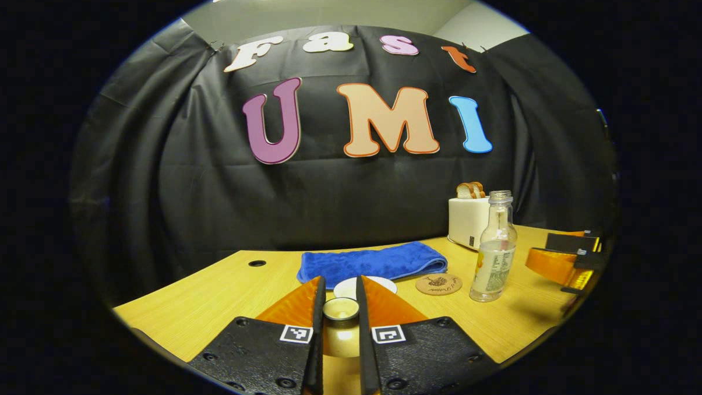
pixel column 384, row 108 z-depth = 22.6 inches
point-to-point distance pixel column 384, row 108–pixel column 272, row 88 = 16.8 inches
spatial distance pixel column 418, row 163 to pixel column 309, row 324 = 24.2 inches
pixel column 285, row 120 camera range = 19.3 inches
